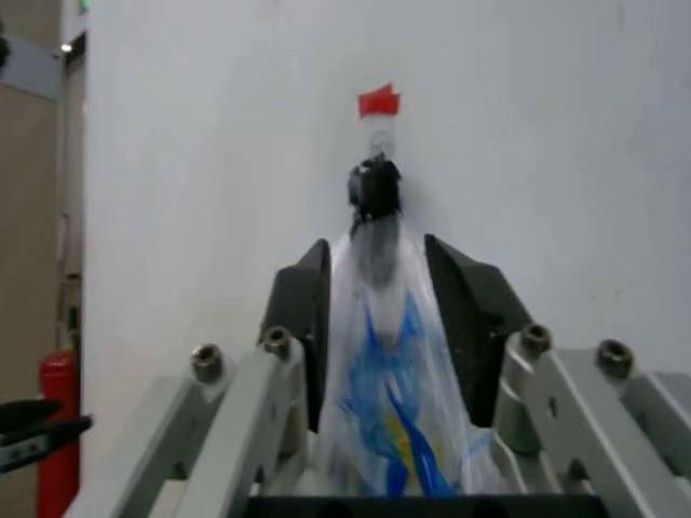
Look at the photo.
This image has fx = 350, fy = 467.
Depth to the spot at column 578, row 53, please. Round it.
about 33 centimeters
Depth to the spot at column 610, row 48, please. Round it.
about 31 centimeters
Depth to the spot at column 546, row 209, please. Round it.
about 33 centimeters
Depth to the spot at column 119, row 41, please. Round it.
about 82 centimeters
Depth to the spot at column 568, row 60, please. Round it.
about 33 centimeters
